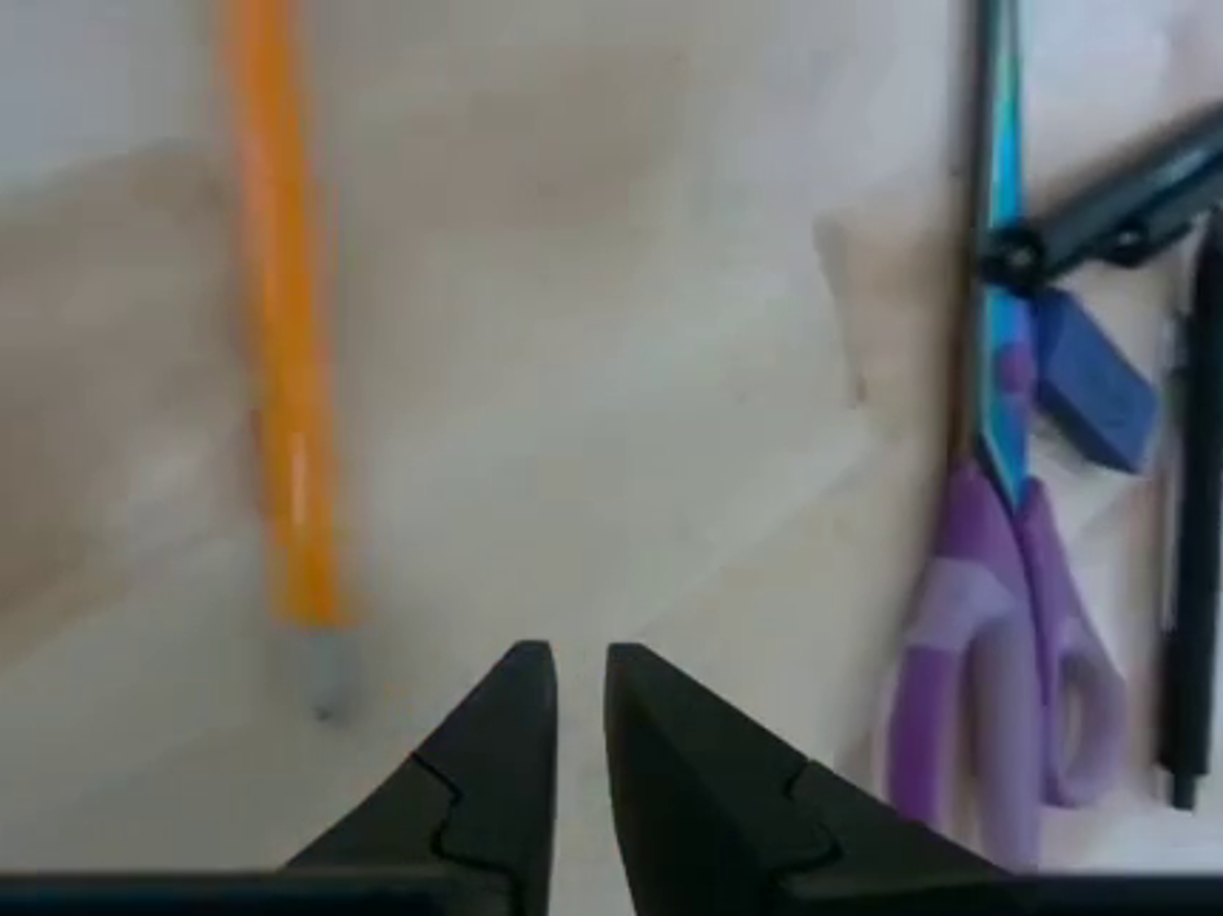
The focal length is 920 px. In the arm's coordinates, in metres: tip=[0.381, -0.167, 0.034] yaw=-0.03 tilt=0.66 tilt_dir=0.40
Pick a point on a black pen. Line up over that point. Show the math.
Black pen: pixel (1193, 516)
Spot straight below the gripper: (479, 646)
Gap right in the image ~ 0.193 m
Gap up in the image ~ 0.010 m
Image right, in the arm's axes = (cos(yaw), sin(yaw)) = (cos(-0.03), sin(-0.03)) = (1.000, -0.030)
Image up, in the arm's axes = (-sin(yaw), cos(yaw)) = (0.030, 1.000)
Move = gap right * image right + gap up * image up = 0.193 * (1.000, -0.030) + 0.010 * (0.030, 1.000) = (0.193, 0.004) m
Goal = tip + move = (0.381, -0.167) + (0.193, 0.004) = (0.574, -0.163) m
Distance to move = sqrt(0.193**2 + 0.004**2) = 0.193 m
Lined up before moving (within 0.02 m)? 0.193 >= 0.02, so no
